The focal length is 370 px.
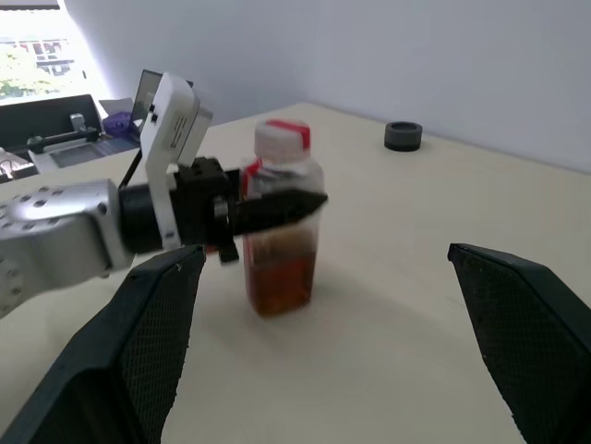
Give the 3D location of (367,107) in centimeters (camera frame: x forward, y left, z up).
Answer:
(72.9, -15.3, 23.2)

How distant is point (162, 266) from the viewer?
0.08m

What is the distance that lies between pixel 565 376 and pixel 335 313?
242 millimetres

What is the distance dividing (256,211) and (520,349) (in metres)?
0.18

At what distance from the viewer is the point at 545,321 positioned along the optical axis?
0.213 feet

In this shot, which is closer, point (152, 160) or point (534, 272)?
point (534, 272)

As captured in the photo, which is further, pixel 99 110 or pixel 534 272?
pixel 99 110

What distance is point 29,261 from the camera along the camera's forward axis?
0.647 ft

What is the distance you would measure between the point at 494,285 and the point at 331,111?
75.3 centimetres

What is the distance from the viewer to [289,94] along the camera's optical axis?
84.1cm

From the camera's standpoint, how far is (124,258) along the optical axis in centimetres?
22.3

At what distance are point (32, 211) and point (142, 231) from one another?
6.1 centimetres

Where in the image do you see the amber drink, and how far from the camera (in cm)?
(278,272), 26.9 cm

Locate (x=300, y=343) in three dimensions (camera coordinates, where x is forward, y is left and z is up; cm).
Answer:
(27.2, -0.7, -9.0)

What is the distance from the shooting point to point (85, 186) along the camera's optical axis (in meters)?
0.22

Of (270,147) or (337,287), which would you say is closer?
(270,147)

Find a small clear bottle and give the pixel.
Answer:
(282, 232)

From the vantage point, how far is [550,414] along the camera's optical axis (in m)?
0.06

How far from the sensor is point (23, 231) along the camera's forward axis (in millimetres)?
193
